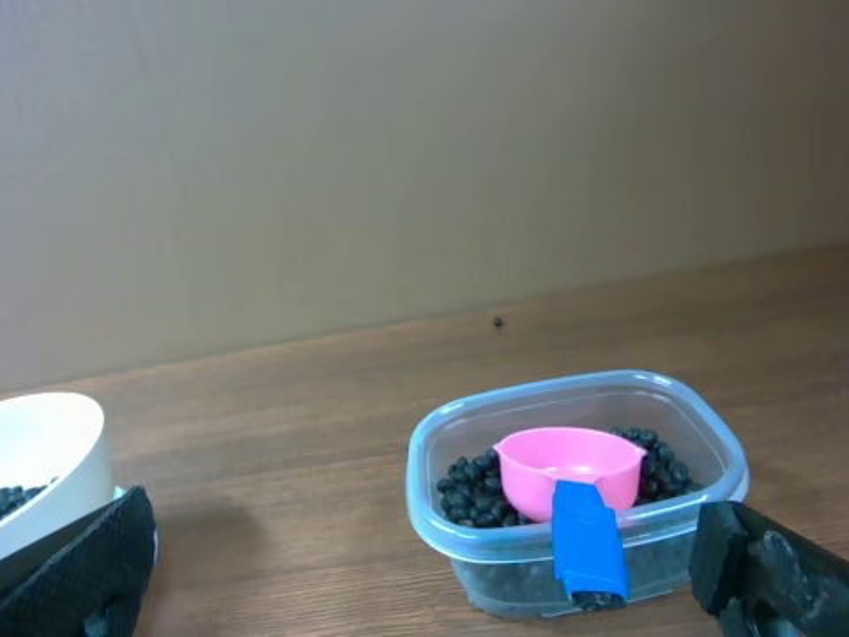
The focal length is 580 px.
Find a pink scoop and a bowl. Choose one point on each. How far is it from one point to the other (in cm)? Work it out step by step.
Pink scoop: at (547, 453), depth: about 31.5 cm
Bowl: at (23, 441), depth: about 38.2 cm
Gap in the image plane: about 33.8 cm
Depth gap = 38.2 - 31.5 = 6.7 cm
Total distance = sqrt(gap in the image plane^2 + depth gap^2) = sqrt(33.8^2 + 6.7^2) = 34.5 cm
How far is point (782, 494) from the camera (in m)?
0.333
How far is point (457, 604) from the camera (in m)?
0.304
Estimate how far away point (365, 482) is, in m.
0.406
